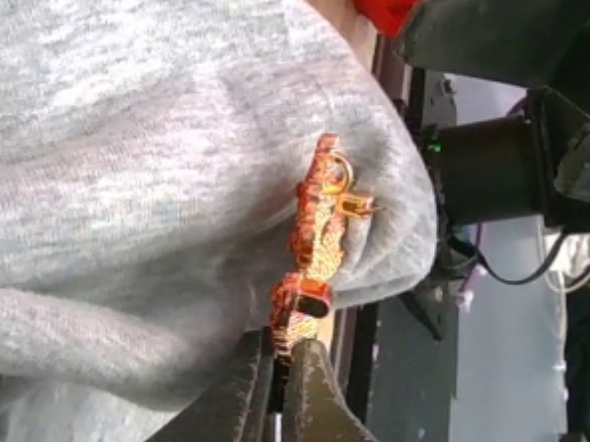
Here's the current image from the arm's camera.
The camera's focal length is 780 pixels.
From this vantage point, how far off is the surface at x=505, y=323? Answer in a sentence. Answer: By my estimate, the surface at x=505, y=323 is 65.3 centimetres from the camera.
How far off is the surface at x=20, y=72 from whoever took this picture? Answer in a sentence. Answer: The range from the camera to the surface at x=20, y=72 is 14.0 centimetres.
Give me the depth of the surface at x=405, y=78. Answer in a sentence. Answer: The range from the camera to the surface at x=405, y=78 is 49.3 centimetres.
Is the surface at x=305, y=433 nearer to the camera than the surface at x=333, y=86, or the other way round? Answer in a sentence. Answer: Of the surface at x=333, y=86 and the surface at x=305, y=433, the camera is closer to the surface at x=305, y=433.
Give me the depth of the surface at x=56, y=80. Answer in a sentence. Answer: In this image, the depth of the surface at x=56, y=80 is roughly 14.2 centimetres.
